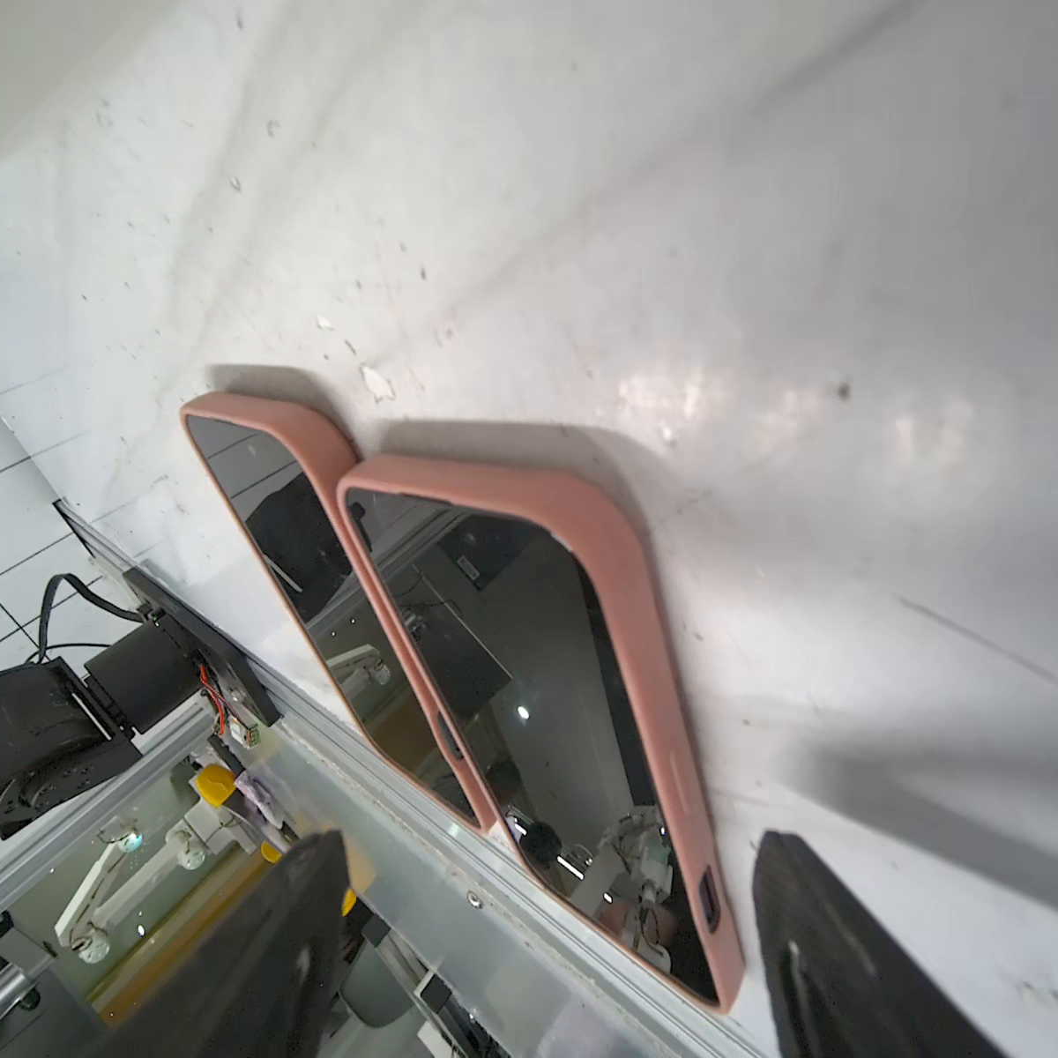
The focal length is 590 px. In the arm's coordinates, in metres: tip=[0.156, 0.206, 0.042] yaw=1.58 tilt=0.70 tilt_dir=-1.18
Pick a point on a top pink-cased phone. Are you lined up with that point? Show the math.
Top pink-cased phone: at (545, 497)
Going straight down, the gripper lands at: (632, 753)
Offset right in the image ≈ -0.021 m
Offset up in the image ≈ 0.046 m
Image right, in the arm's axes = (cos(yaw), sin(yaw)) = (cos(1.58), sin(1.58)) = (-0.009, 1.000)
Image up, in the arm's axes = (-sin(yaw), cos(yaw)) = (-1.000, -0.009)
Move = offset right · image right + offset up · image up = -0.021 · (-0.009, 1.000) + 0.046 · (-1.000, -0.009) = (-0.046, -0.021) m
Goal = tip + move = (0.156, 0.206) + (-0.046, -0.021) = (0.110, 0.185) m
Distance to move = √((-0.046)² + (-0.021)²) = 0.051 m
Lined up (within 0.02 m)? 0.051 ≥ 0.02, so no
